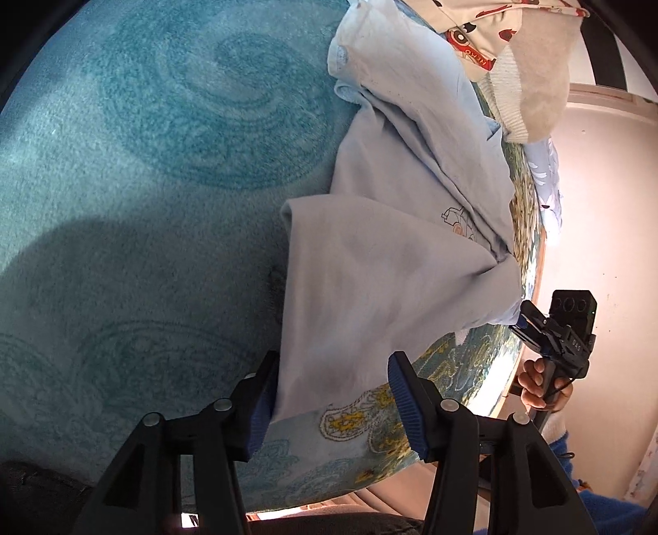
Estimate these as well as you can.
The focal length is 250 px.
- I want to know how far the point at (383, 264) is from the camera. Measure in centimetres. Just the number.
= 13
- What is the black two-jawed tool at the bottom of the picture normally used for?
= It is used for gripping and picking up objects.
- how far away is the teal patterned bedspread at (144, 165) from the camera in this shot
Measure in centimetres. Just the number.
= 7
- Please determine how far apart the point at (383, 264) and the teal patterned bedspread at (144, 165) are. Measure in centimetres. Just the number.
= 12
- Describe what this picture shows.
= A gripper's two dark jaws are held over a pale, crumpled garment on a teal patterned cover, with other clothes nearby and a hand holding another black device at the right.
